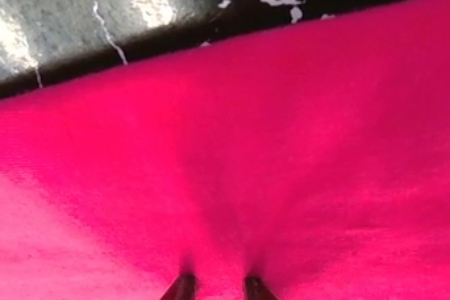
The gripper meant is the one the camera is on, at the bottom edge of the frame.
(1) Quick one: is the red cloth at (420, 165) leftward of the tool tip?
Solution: no
